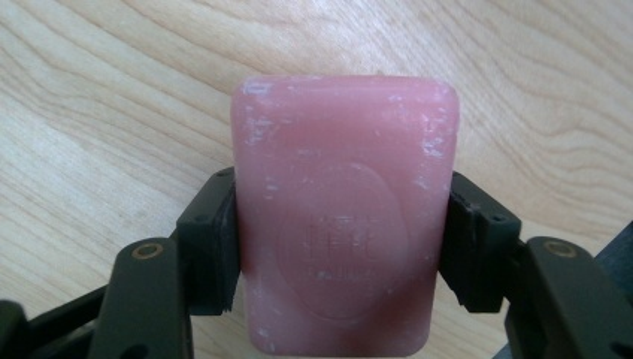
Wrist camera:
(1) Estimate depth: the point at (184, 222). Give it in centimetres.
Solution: 7 cm.
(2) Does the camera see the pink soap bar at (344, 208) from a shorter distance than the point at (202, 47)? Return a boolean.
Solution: True
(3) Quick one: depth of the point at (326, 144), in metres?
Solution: 0.07 m.
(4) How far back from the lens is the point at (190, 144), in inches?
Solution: 4 in.
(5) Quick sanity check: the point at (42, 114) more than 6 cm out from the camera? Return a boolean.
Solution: True
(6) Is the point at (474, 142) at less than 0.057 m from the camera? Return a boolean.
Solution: False
